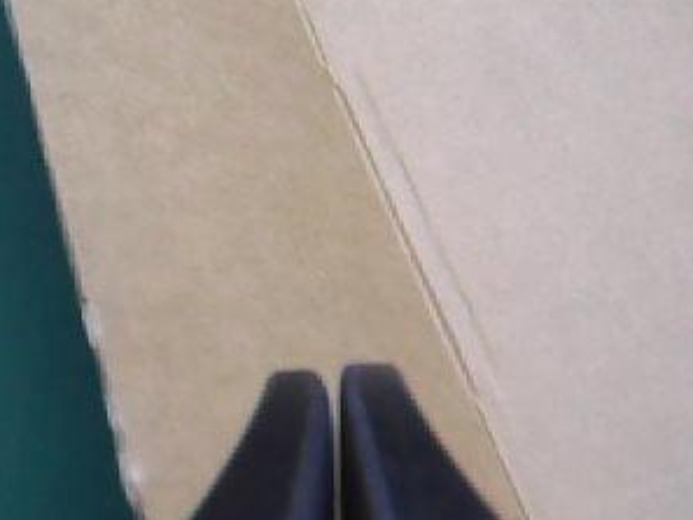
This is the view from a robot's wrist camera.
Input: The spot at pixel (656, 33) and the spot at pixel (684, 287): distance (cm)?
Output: Close to 7.4 centimeters.
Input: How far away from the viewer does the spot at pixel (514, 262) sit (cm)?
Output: The depth is 29.2 centimeters.
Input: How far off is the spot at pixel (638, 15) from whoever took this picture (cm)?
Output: 31.6 centimeters, roughly.
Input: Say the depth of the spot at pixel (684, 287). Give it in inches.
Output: It's 11.2 inches away.
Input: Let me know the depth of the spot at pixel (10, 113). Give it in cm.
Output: 31.3 centimeters.
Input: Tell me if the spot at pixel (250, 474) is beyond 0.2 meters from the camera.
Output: nope
